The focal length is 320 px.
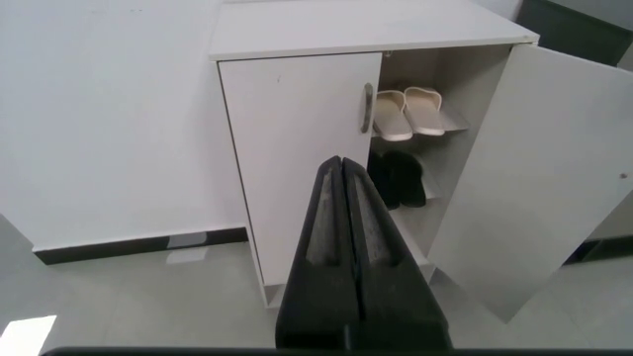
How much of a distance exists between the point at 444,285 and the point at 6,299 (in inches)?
56.15

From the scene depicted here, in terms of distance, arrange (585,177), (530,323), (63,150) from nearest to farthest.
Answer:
(585,177) → (63,150) → (530,323)

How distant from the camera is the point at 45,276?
3.457ft

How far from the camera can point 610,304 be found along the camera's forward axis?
1.107 meters

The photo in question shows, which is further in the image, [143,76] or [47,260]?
[47,260]

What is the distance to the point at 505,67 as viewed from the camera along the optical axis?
61.9 cm

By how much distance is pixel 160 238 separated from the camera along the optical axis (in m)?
1.101

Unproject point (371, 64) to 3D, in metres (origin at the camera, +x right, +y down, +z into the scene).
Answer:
(0.092, -0.193, 0.525)

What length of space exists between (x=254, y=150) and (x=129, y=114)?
38.5 cm

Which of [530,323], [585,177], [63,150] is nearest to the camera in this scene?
[585,177]

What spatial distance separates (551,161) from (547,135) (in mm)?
56

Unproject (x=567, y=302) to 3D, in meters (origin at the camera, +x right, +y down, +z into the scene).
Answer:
(0.863, 0.411, 1.081)

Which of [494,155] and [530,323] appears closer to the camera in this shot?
[494,155]

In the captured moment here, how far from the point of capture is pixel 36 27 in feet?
2.021

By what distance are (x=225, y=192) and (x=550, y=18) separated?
95.4 centimetres

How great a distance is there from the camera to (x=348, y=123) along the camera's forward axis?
23.68 inches

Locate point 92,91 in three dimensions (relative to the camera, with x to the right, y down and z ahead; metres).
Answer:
(-0.504, -0.205, 0.716)

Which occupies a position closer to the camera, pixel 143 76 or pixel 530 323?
pixel 143 76

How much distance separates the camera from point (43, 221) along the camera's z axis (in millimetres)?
966

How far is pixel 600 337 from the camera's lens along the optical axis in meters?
1.006

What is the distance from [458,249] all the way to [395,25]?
642mm

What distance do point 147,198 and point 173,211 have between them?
90 millimetres

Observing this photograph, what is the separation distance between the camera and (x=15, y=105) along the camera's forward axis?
2.331 ft
